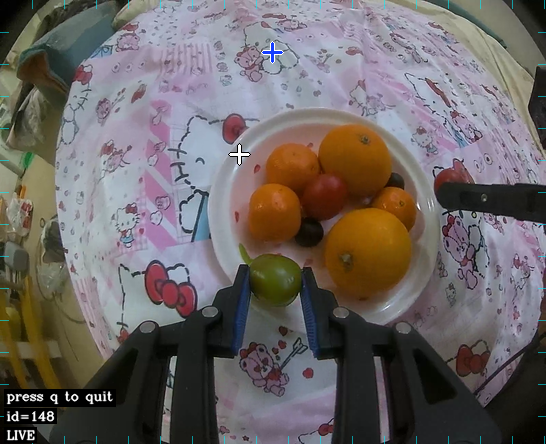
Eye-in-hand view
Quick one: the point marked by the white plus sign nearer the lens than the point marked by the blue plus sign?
yes

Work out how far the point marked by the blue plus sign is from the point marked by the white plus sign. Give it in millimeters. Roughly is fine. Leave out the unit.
175

